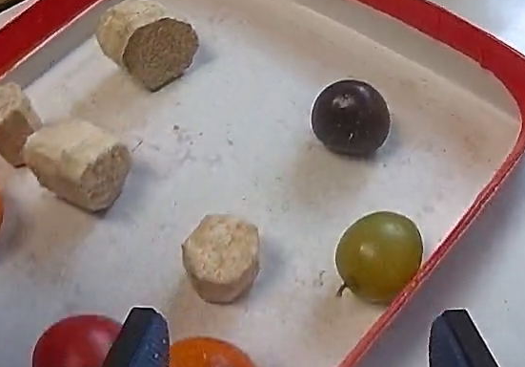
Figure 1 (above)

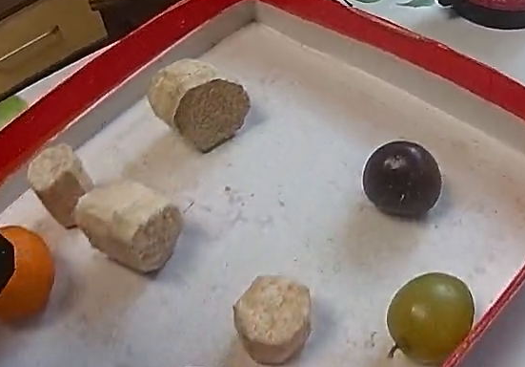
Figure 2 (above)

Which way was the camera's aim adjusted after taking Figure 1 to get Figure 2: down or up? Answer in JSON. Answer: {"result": "up"}
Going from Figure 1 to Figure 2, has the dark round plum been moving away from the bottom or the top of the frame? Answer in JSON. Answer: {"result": "the top"}
